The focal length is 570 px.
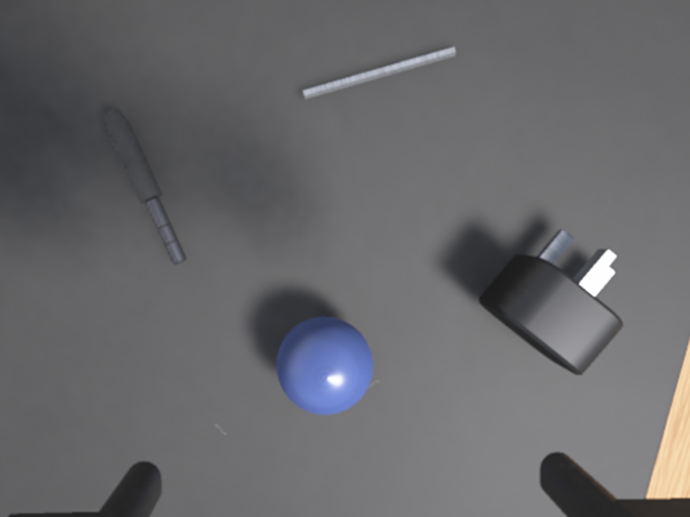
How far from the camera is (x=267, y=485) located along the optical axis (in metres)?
0.254

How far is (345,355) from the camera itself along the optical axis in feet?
0.708

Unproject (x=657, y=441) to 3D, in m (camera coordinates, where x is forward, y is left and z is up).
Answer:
(0.261, -0.140, -0.083)

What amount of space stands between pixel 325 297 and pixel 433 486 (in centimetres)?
10.0

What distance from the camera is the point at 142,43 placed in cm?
24.2

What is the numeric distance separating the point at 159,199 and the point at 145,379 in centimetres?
8.1

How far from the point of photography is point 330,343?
8.52 inches

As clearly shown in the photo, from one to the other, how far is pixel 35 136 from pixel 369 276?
0.517 feet

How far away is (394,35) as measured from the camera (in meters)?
0.247

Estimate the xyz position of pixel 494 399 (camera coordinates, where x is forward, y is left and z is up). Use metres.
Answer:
(0.257, -0.067, -0.063)

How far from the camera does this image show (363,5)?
0.806ft

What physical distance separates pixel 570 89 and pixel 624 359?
120 mm

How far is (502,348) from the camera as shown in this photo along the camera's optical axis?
10.07 inches

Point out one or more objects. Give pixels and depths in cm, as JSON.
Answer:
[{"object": "ball", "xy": [324, 365], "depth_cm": 21.3}, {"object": "charger", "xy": [556, 304], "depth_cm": 21.4}]

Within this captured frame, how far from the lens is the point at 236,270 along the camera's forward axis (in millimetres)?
249
